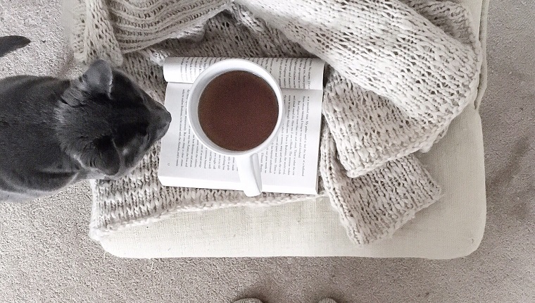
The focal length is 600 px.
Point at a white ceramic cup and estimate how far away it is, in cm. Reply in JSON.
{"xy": [241, 156], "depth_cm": 54.8}
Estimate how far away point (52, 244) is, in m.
0.86
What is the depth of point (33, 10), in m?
0.86
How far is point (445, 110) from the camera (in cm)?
59.2
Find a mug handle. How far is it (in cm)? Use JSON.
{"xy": [250, 174], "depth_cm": 55.8}
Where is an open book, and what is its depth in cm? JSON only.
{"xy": [274, 160], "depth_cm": 64.4}
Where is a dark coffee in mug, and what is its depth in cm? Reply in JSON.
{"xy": [238, 110], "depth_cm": 59.7}
